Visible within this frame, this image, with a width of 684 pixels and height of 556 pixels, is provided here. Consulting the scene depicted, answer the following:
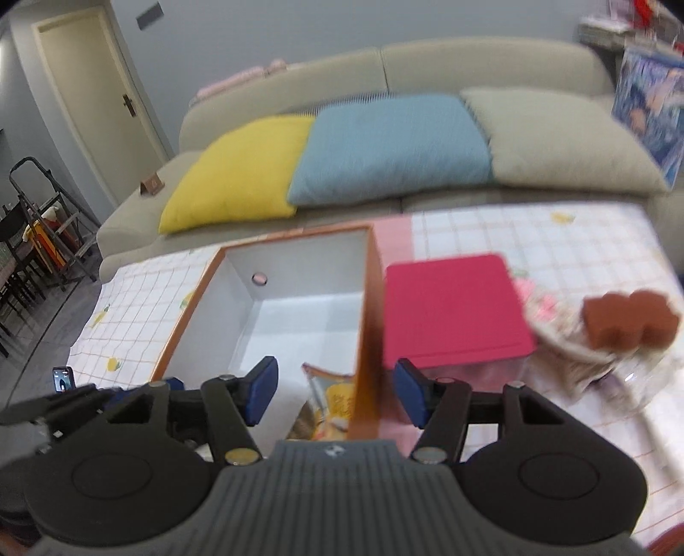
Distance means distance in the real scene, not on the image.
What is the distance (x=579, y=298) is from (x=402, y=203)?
0.395m

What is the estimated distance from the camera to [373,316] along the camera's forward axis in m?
0.304

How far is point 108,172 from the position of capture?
1995 mm

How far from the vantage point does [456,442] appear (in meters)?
0.061

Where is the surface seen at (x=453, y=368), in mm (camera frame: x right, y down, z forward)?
(87, 60, 224)

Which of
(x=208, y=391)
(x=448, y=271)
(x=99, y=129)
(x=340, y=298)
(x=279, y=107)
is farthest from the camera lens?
(x=99, y=129)

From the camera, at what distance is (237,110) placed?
1.180 m

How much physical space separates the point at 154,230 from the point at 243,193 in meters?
0.427

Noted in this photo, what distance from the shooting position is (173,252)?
749mm

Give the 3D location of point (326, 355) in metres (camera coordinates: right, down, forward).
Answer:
(-0.014, 0.084, 0.395)

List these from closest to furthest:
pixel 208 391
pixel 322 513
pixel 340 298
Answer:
1. pixel 322 513
2. pixel 208 391
3. pixel 340 298

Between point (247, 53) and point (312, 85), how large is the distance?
42.6 cm

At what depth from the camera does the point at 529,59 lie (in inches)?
32.32

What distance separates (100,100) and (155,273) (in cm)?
245.4

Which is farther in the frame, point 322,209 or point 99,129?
point 99,129

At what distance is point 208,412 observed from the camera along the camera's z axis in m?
0.073

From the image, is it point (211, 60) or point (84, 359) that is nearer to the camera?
point (84, 359)

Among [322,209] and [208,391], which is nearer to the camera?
[208,391]

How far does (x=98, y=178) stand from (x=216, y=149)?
1909mm

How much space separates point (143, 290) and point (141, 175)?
2425mm

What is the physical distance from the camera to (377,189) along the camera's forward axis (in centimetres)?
59.6

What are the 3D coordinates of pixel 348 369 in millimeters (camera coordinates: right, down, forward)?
(13, 97, 374)

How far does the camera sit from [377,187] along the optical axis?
591 millimetres
